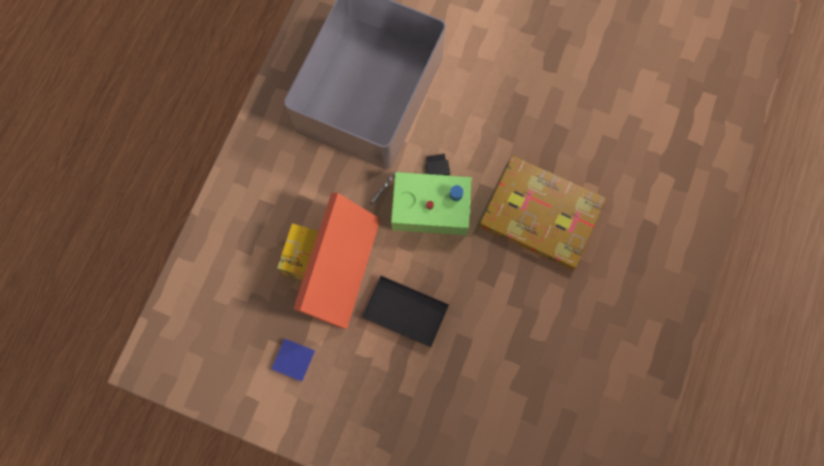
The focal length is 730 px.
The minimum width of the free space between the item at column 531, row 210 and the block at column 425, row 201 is 1.8 cm.
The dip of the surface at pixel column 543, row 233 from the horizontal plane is 0°.
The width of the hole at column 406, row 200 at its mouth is 2.7 cm.
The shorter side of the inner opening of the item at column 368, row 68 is 16.7 cm.
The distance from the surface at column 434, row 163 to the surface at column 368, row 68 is 19.8 cm.
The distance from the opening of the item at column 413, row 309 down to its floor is 1.3 cm.
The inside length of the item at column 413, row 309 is 10.9 cm.
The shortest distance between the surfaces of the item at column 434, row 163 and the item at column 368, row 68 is 4.3 cm.
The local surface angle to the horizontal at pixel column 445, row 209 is 0°.
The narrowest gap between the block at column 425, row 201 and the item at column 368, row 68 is 2.4 cm.
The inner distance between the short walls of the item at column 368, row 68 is 21.9 cm.
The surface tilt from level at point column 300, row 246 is 0°.
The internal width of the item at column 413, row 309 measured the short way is 6.5 cm.
